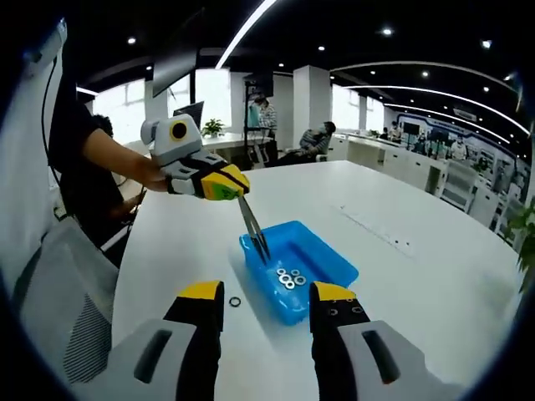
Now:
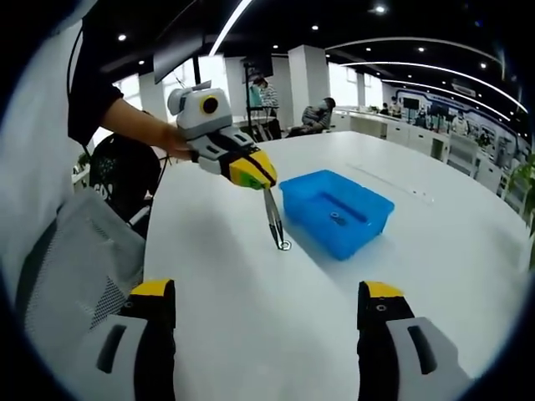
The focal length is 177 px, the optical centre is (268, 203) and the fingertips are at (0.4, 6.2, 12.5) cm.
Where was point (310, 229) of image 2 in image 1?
[264, 288]
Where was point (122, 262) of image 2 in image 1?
[97, 288]
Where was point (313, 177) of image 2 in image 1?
[284, 228]
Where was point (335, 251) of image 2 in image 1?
[282, 317]
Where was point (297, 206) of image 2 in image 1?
[258, 260]
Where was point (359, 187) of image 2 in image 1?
[326, 247]
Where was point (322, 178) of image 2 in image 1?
[292, 229]
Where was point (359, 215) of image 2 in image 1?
[322, 274]
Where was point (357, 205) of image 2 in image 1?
[323, 263]
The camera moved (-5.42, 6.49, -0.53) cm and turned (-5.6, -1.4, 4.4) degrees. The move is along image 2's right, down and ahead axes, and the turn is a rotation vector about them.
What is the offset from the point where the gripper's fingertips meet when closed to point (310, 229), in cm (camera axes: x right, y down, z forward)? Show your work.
Match in image 1: (264, 288)
Lens distortion: too large to triangulate
Depth by eye ≈ 26.2 cm
Right of the camera ≈ 6.4 cm
Down from the camera ≈ 3.9 cm
Offset = (right, down, depth) − fingertips = (6.4, 3.9, 26.2) − (0.4, 6.2, 12.5) = (6.0, -2.3, 13.7) cm
Between the fingers? no
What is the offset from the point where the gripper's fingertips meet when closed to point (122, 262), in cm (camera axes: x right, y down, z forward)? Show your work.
Match in image 1: (97, 288)
Lens distortion: too large to triangulate
Depth by eye ≈ 20.8 cm
Right of the camera ≈ -24.5 cm
Down from the camera ≈ 9.9 cm
Offset = (right, down, depth) − fingertips = (-24.5, 9.9, 20.8) − (0.4, 6.2, 12.5) = (-24.9, 3.7, 8.3) cm
Between the fingers? no
